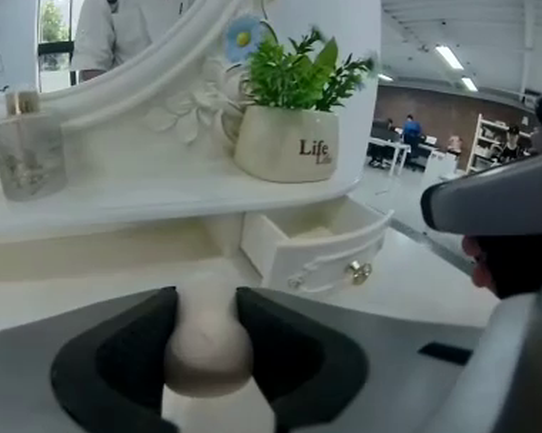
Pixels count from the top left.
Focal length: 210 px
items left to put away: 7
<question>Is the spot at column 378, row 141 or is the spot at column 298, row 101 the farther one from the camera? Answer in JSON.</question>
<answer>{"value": "spot at column 378, row 141"}</answer>
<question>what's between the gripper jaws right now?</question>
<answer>A beige, rounded sponge-like object.</answer>
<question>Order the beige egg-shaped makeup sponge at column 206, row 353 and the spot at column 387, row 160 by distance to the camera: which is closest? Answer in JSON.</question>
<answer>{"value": "beige egg-shaped makeup sponge at column 206, row 353"}</answer>
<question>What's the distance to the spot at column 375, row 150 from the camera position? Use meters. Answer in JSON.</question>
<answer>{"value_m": 5.232}</answer>
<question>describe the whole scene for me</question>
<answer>A gripper is in front of a white vanity with a mirror, a potted green plant on its shelf and a small drawer pulled open. A clear container sits on the left of the shelf. Behind it is a bright open workspace with desks, shelving and people.</answer>
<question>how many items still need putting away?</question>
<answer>There are 7 items left to put away.</answer>
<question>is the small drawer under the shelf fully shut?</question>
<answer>No, it's pulled open.</answer>
